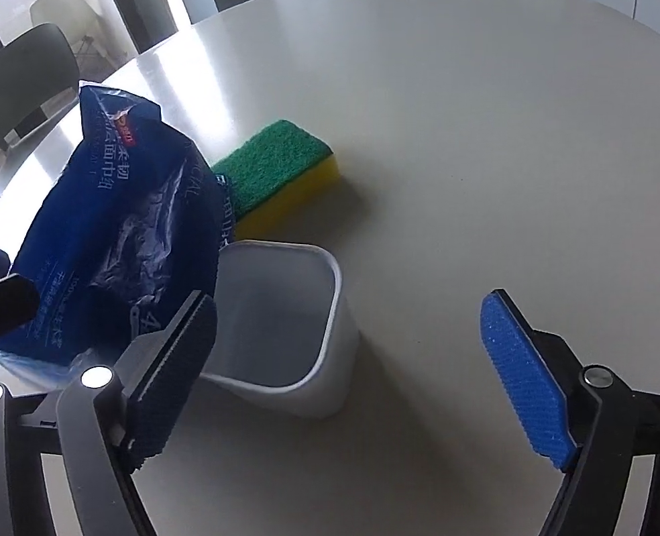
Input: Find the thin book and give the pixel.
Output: No thin book in view, so I can't say.
Input: How far is the white bin from me, looking through this camera (m)?
Output: Along the camera's viewing axis, the white bin is 0.213 meters out.
